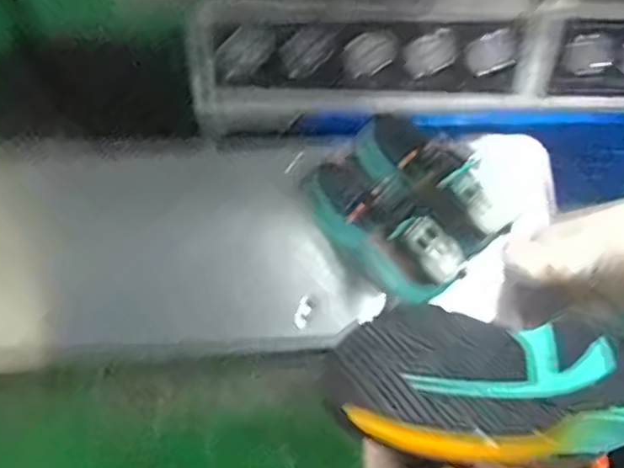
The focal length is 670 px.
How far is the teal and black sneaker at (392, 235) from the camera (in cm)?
74.0
